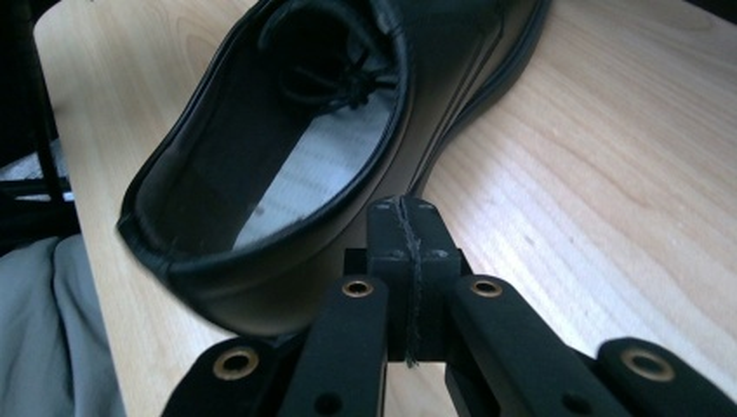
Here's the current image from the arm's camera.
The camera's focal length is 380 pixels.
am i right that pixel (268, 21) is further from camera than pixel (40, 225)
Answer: no
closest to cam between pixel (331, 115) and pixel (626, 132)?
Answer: pixel (626, 132)
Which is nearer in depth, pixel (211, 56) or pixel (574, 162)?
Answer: pixel (574, 162)
